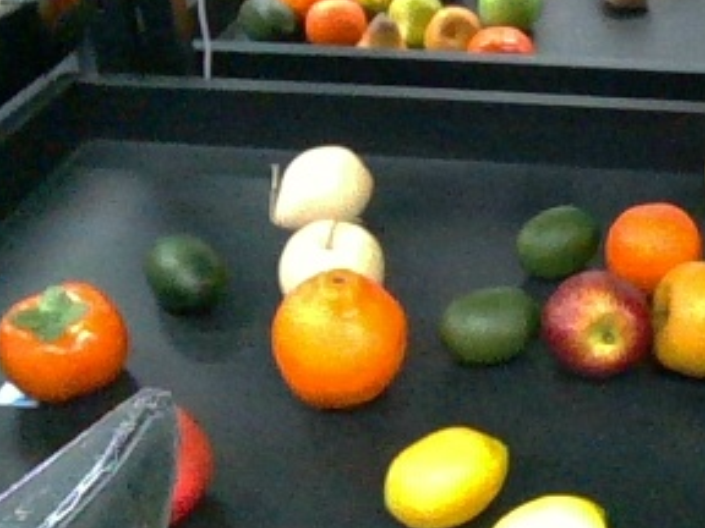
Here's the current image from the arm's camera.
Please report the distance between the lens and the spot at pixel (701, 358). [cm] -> 68.6 centimetres.
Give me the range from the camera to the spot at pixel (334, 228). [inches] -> 31.7 inches.
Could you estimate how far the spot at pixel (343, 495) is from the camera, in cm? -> 65.9 centimetres.
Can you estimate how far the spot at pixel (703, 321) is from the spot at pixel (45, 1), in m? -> 0.795 metres.
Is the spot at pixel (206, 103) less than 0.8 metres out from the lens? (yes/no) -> No.
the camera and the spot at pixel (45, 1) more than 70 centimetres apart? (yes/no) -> Yes.
